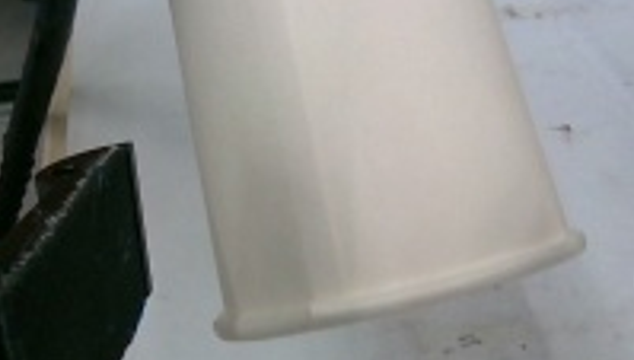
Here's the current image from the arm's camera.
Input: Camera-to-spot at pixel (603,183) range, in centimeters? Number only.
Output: 32.8
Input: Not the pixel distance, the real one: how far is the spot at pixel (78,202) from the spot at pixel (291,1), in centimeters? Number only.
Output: 5.0
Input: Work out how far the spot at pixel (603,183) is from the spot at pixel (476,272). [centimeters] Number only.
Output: 24.7
